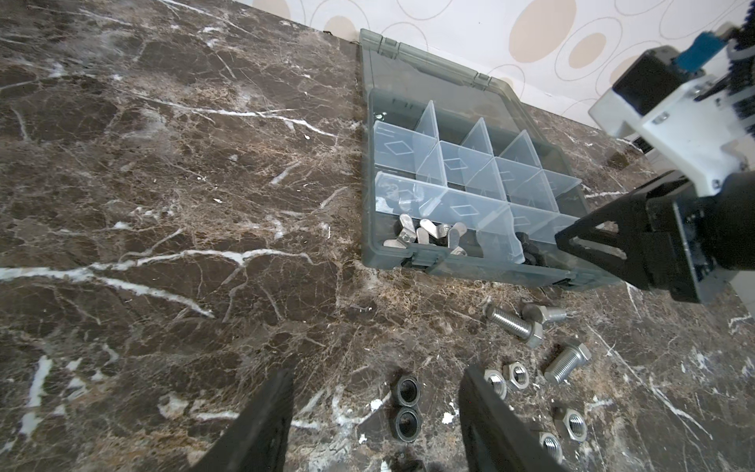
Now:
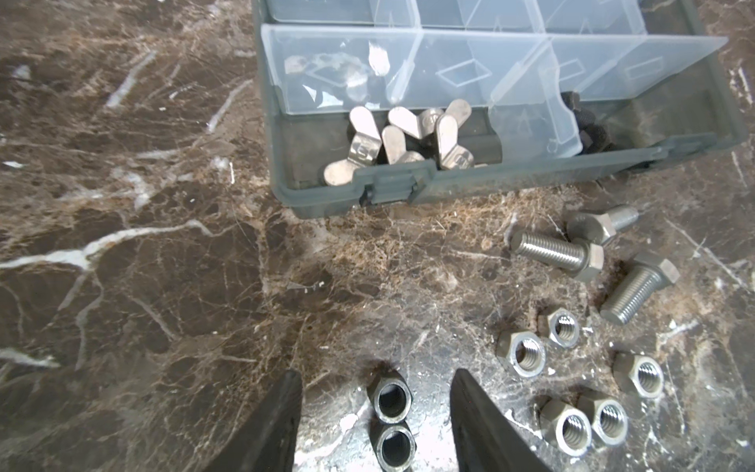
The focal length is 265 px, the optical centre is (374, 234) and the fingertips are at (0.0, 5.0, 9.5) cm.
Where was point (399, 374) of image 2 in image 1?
[413, 377]
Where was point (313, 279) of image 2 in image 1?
[366, 304]
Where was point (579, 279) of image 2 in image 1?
[529, 347]
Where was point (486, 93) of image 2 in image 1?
[475, 223]
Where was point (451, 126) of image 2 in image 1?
[456, 234]
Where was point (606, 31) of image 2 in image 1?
[541, 206]
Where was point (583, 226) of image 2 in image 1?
[531, 312]
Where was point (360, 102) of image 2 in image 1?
[406, 212]
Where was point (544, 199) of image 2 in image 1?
[508, 292]
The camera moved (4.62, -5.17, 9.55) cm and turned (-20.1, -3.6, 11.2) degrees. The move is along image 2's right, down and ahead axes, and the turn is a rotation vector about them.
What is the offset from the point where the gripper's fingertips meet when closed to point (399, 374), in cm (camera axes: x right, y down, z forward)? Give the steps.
Match in image 1: (413, 377)
Lens distortion: small
With the camera's turn undone = (413, 377) rotated by (20.1, 3.6, -11.2) degrees = (441, 264)
Parallax in y = 264 - 374 = -110 px
Pixels from centre = 264 - 234 = 30 px
Depth = (focal length · move down - pixels from centre · move ahead) / parallax = (265 · (-5.17) - 30 · 9.55) / (-110) = (-1370.05 - 286.5) / (-110) = -1656.55 / (-110) = 15.1 cm
Right of the camera ≈ 1.4 cm
Down from the camera ≈ 7.5 cm
From the fingertips = (right, down, depth) - fingertips = (1.4, 7.5, 15.1) - (0.0, 5.0, 9.5) = (1.4, 2.5, 5.6) cm
Between the fingers? no
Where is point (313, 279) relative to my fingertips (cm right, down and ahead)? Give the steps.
Match in image 1: (366, 304)
Lens distortion: small
With the camera's turn undone = (366, 304) rotated by (20.1, 3.6, -11.2) degrees = (387, 209)
Parallax in x = 387 - 313 = 74 px
Pixels from centre = 387 - 374 = 13 px
Depth = (focal length · move right - pixels from centre · move ahead) / parallax = (265 · 4.62 - 13 · 9.55) / 74 = (1224.3 - 124.15) / 74 = 1100.15 / 74 = 14.9 cm
Right of the camera ≈ -3.4 cm
Down from the camera ≈ 2.3 cm
From the fingertips = (right, down, depth) - fingertips = (-3.4, 2.3, 14.9) - (0.0, 5.0, 9.5) = (-3.4, -2.7, 5.4) cm
Between the fingers? no
